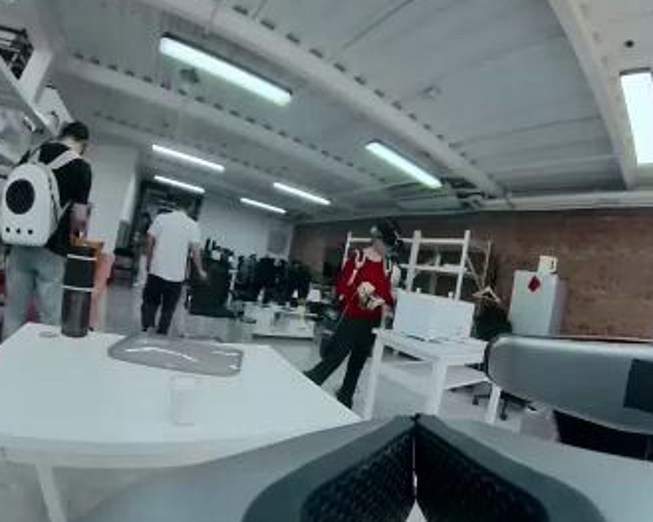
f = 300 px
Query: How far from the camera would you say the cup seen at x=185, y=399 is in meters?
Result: I'd estimate 0.53 m.
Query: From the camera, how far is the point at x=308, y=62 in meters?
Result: Close to 2.45 m.
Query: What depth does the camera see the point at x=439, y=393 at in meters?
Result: Somewhere near 1.40 m.
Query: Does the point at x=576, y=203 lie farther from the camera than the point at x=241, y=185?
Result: no
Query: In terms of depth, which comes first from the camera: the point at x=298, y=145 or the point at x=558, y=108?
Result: Pretty sure it's the point at x=558, y=108.
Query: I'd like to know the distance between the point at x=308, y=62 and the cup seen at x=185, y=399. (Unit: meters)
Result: Somewhere around 2.77 m.
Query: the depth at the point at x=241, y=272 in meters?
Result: Looks like 6.26 m.
